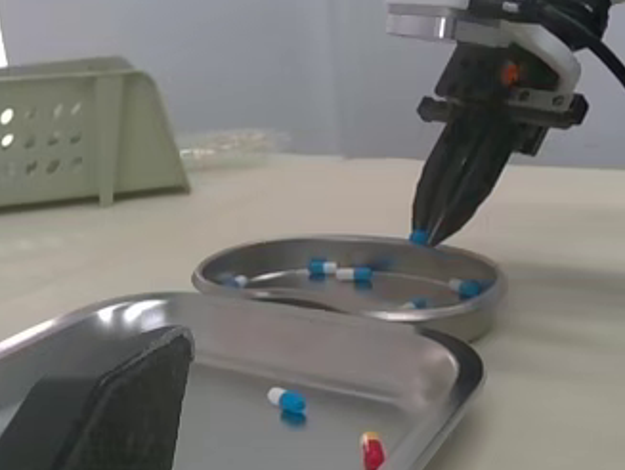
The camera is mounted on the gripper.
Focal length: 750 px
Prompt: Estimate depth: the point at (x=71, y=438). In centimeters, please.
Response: 6.9 centimeters

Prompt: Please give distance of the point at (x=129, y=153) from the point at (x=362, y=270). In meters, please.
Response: 0.332 meters

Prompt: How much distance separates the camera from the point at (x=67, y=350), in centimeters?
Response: 37.2 centimeters

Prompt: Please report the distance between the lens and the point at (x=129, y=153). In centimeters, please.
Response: 71.2 centimeters

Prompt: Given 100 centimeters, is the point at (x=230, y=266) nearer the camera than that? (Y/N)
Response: Y

